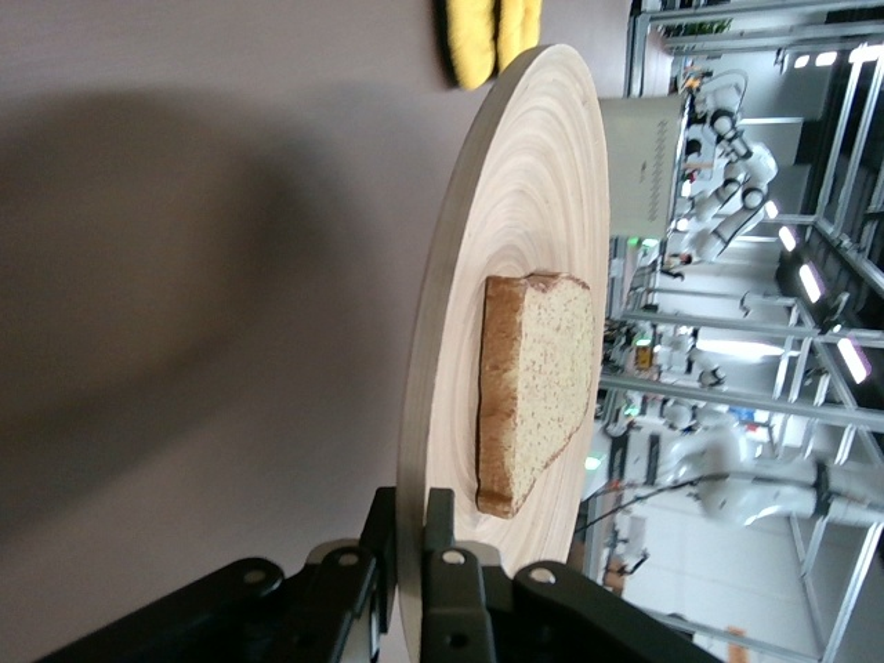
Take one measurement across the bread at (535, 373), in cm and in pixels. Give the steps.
Real size ~ 10.1 cm
Endpoints: (532, 486), (538, 273)
Size in the image = sqrt((538 - 532)**2 + (486 - 273)**2) = 213 px
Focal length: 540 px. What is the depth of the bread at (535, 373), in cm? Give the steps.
Depth = focal length * real size / size in the image = 540 * 10.1 / 213 = 25.6 cm
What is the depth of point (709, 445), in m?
1.151
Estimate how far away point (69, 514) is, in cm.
18.7
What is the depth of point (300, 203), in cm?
28.1
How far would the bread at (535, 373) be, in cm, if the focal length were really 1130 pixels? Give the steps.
Depth = focal length * real size / size in the image = 1130 * 10.1 / 213 = 53.6 cm
